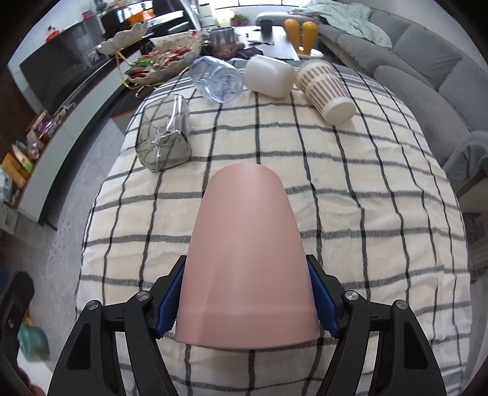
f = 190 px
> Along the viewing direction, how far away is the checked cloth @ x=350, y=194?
18.0 centimetres
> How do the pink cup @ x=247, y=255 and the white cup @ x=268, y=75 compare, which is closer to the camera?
the pink cup
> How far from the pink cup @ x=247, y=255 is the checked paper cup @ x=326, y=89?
23.4 centimetres
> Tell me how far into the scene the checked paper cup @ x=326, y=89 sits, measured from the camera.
19.2 centimetres
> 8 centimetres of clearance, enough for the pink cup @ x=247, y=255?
yes
